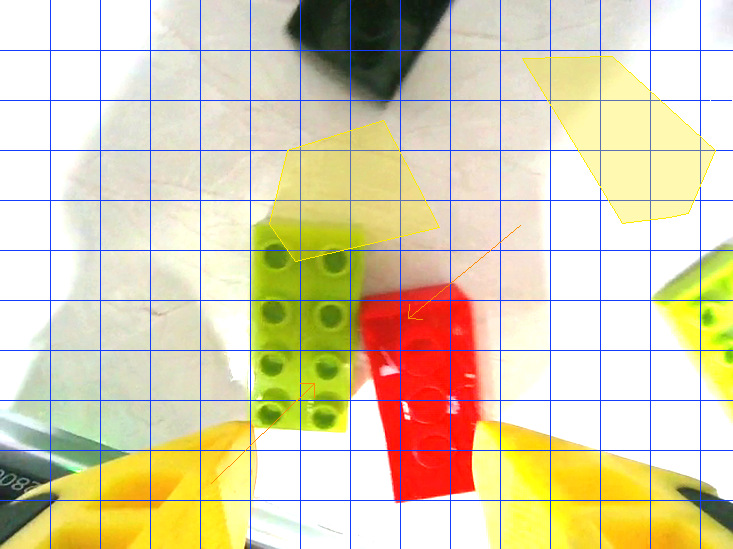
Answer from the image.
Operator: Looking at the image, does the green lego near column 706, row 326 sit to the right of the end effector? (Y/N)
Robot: Y.
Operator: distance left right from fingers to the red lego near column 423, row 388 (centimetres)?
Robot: 1.8 cm to the right.
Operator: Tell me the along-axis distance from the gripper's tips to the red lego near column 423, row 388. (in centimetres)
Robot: 4.0 cm.
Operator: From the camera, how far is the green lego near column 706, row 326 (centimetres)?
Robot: 14.0 cm.
